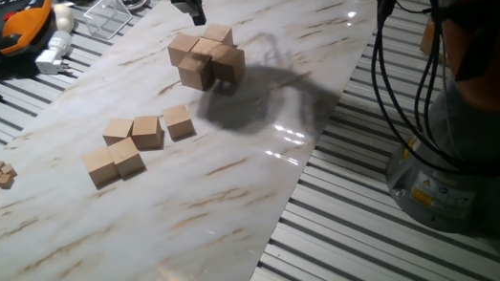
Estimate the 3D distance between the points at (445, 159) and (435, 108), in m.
0.080
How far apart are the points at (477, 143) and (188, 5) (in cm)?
51.6
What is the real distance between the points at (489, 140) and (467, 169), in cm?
5.4
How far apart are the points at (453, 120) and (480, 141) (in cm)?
4.8
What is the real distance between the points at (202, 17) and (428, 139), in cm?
45.5
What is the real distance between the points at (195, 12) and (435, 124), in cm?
45.9
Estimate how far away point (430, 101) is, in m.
0.709
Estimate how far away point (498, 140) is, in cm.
64.9
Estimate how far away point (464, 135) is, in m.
0.660
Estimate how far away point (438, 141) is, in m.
0.681
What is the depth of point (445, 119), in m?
0.679
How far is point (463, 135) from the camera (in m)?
0.661
